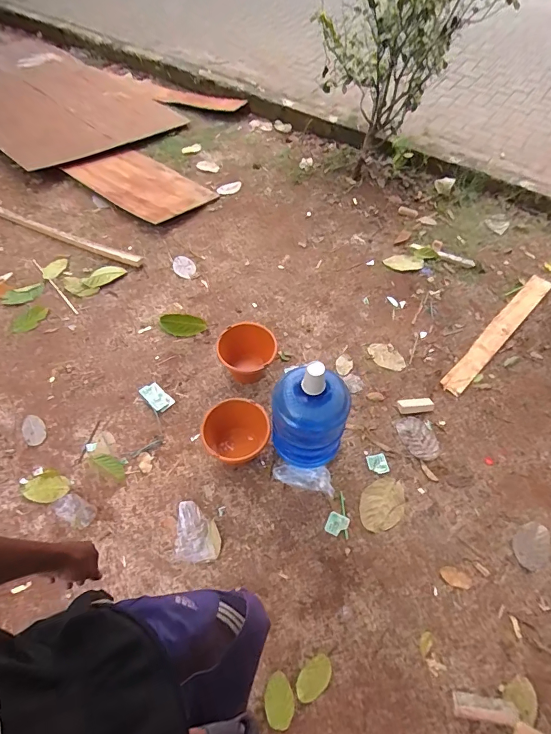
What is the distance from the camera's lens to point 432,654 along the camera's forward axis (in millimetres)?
1200

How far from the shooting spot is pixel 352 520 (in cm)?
141.7

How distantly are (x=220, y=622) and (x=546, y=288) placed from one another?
207.9 centimetres

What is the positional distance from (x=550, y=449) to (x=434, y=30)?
2003mm

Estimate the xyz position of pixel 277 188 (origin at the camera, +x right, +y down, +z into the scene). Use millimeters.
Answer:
(11, -1047, 2448)

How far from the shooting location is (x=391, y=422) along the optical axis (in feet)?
5.365

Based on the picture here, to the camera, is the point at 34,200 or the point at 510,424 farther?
the point at 34,200

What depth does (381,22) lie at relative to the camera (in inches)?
80.55

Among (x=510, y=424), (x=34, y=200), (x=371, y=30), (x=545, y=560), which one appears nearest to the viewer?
(x=545, y=560)

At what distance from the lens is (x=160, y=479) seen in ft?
4.956

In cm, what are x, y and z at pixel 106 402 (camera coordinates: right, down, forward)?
(-68.9, 14.4, 165.7)

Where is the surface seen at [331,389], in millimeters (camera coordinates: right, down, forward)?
(172, 69, 1262)

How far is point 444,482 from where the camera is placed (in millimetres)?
1488

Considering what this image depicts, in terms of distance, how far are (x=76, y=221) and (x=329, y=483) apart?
188.7 cm

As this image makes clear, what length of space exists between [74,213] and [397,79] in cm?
186.4

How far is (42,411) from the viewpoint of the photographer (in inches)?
65.52

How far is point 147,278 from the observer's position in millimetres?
2026

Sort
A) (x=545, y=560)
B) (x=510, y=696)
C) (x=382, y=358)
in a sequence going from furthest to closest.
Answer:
(x=382, y=358)
(x=545, y=560)
(x=510, y=696)

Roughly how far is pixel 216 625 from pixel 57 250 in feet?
6.720

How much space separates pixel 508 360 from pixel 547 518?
2.174 ft

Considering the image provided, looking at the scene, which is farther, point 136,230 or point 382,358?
point 136,230

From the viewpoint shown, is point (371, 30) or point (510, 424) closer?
point (510, 424)

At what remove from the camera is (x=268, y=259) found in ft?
7.002
